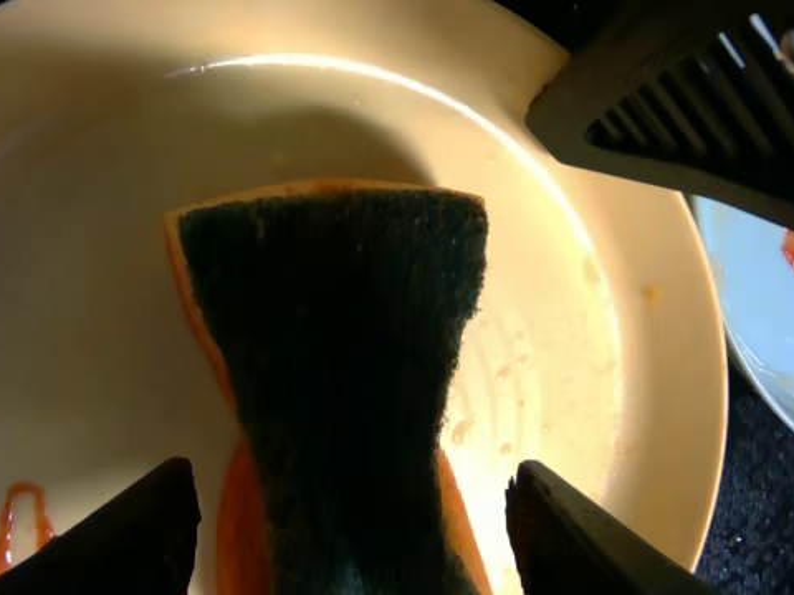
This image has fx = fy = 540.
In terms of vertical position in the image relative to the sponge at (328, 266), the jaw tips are further down.
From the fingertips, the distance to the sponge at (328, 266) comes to 4.2cm.
